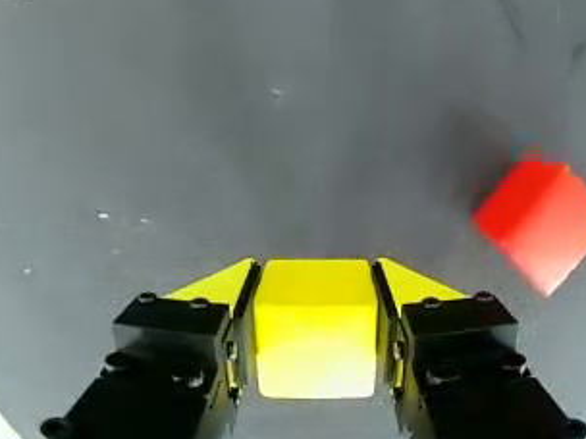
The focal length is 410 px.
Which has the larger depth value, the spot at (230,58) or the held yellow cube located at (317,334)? the spot at (230,58)
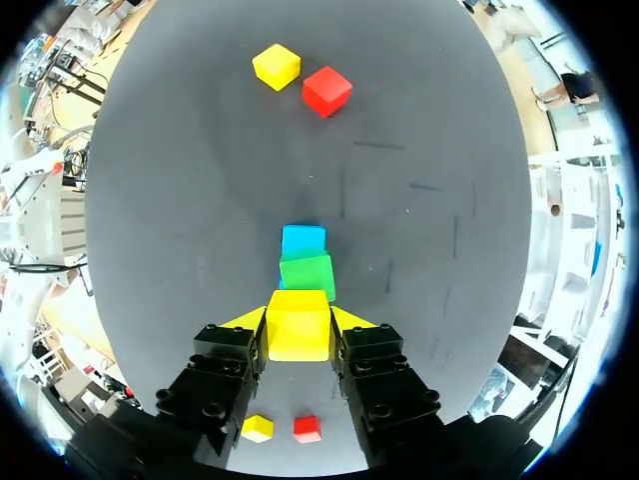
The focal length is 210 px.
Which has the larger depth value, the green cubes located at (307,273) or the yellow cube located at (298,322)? the green cubes
